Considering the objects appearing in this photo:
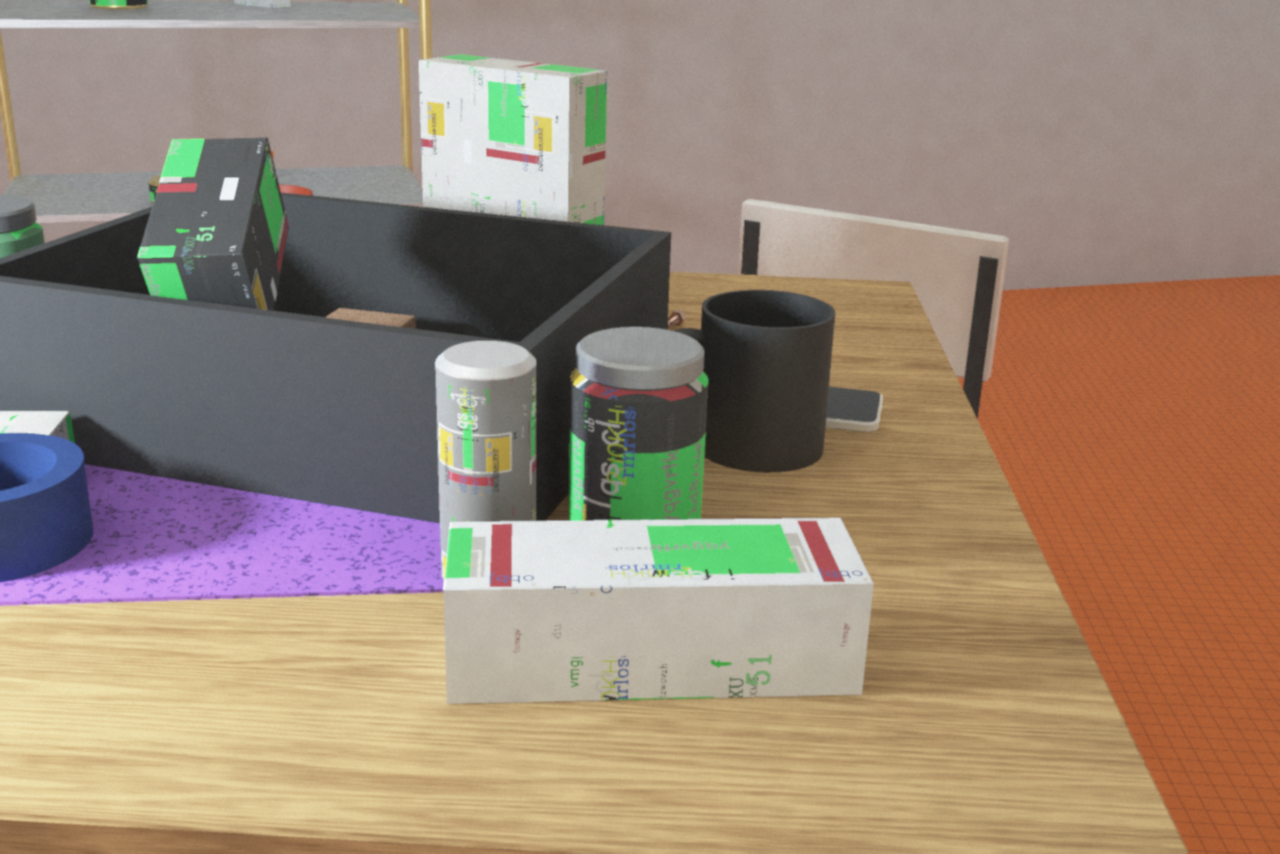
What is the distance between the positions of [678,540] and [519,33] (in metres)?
3.574

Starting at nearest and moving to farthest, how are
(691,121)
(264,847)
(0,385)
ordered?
(264,847) → (0,385) → (691,121)

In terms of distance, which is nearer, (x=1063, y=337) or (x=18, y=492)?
(x=18, y=492)

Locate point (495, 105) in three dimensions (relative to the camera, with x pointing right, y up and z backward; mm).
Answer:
(-131, 292, -1232)

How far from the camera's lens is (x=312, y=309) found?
1.143m

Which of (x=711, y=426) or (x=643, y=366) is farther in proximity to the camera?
(x=711, y=426)

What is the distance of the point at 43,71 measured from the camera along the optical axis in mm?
3710

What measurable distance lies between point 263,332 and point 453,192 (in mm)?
500

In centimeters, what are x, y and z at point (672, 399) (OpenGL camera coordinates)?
(1.8, 1.6, -76.7)

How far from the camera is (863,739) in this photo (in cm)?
63.9

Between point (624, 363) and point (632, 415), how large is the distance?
30 mm

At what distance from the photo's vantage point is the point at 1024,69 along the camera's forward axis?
177.65 inches

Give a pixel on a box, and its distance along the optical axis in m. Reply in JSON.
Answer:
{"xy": [513, 138], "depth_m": 1.233}

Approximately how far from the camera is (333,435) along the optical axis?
831 mm

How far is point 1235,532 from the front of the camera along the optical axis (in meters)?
3.033

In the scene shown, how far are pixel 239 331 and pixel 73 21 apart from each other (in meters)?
1.304

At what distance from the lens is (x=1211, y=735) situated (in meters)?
2.297

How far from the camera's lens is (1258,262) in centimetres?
506.8
